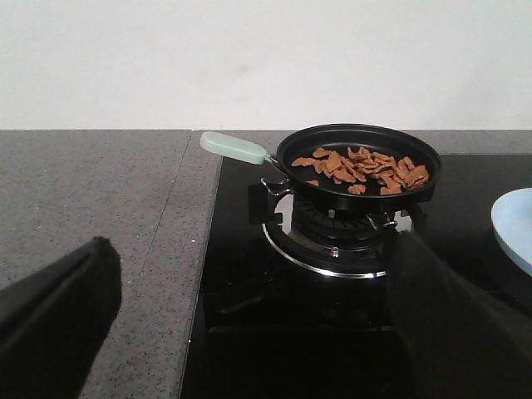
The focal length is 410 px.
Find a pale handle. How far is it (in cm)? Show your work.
Location: (217, 143)
Opposite edges: (200, 138), (266, 156)
Apparent span = sqrt((266 - 200)^2 + (156 - 138)^2) = 68 px
True span: about 6.5 cm
Distance = focal length * true span / apparent span = 410 * 6.5 / 68 = 39.2 cm
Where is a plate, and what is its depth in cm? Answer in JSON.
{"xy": [512, 208], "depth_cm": 45.5}
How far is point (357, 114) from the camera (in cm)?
68.8
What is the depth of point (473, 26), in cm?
61.4
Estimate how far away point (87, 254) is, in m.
0.088
